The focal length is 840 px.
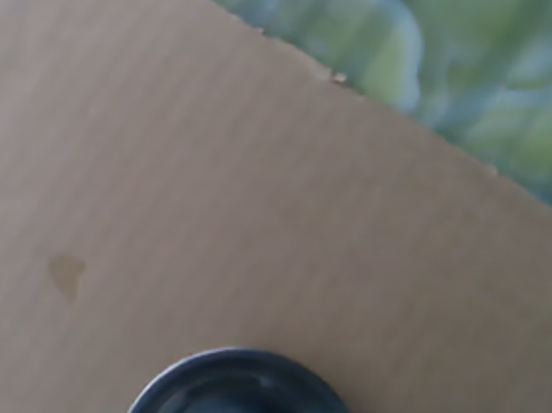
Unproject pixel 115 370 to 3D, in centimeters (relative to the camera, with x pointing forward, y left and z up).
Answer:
(26.8, 5.2, -5.3)

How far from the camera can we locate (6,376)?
0.264 metres

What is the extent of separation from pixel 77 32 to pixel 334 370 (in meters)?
0.139

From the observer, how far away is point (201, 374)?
0.850ft

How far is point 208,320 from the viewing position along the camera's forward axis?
27.2 centimetres

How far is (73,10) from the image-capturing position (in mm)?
278

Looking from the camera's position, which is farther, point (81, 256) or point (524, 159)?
point (524, 159)

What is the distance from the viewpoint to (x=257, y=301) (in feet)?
0.899

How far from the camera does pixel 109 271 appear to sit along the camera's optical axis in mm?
270

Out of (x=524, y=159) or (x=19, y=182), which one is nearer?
(x=19, y=182)

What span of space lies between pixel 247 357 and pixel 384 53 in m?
0.112

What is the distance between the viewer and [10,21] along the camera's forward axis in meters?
0.275

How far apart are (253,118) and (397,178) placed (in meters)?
0.051

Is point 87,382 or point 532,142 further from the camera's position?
point 532,142

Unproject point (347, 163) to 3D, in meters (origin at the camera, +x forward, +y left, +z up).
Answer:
(0.281, -0.023, 0.014)

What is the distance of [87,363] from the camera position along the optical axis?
0.267 m

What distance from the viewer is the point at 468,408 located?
0.909ft

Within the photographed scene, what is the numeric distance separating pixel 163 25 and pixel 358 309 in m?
0.113

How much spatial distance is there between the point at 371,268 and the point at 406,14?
87 millimetres

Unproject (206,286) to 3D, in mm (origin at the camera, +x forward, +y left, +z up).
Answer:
(273, 22, -26)

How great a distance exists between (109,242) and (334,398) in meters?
0.086
